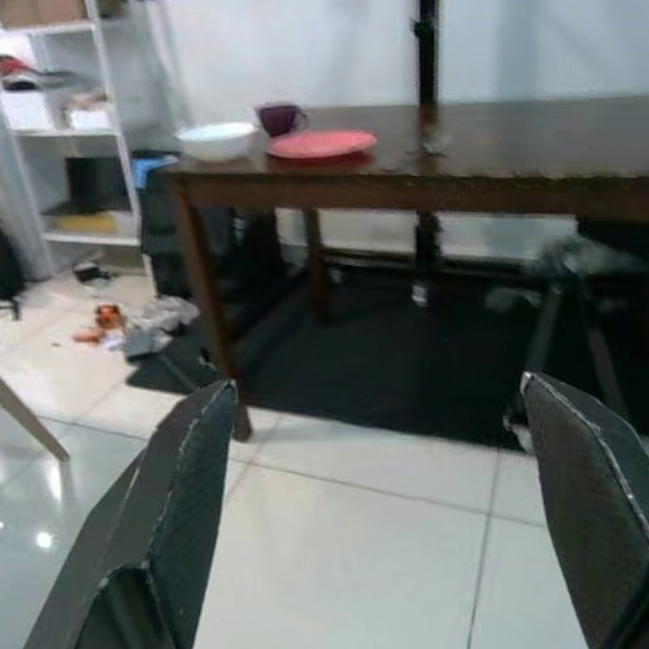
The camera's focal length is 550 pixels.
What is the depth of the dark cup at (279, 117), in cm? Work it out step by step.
Physical span ≈ 9.7 cm
Endpoints: (261, 124), (301, 110)
Span in pixels = √((301 - 261)² + (124 - 110)²) = 42 px
Distance from the camera = focal length × physical span / span in pixels = 550 × 9.7 / 42 = 127.0 cm
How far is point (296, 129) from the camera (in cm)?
123.9
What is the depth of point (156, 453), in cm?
8.3
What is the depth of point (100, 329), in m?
1.945
